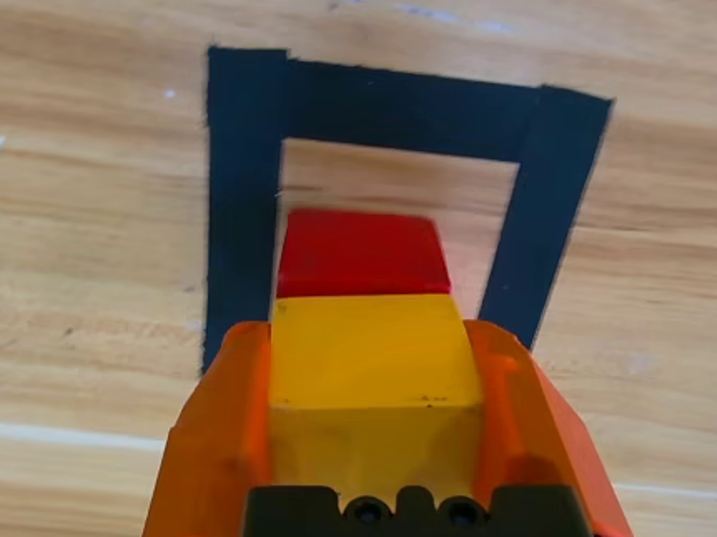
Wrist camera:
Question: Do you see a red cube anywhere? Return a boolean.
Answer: True

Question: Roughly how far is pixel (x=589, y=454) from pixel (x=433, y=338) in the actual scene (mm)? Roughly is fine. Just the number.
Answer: 39

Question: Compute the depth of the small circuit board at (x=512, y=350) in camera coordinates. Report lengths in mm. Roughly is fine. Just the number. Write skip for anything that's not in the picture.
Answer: skip

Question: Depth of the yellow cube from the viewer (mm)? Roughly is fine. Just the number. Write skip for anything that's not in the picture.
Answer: 124

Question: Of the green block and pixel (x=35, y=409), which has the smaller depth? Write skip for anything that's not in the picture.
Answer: skip

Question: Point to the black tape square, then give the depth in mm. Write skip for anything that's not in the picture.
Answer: (x=408, y=110), 170 millimetres

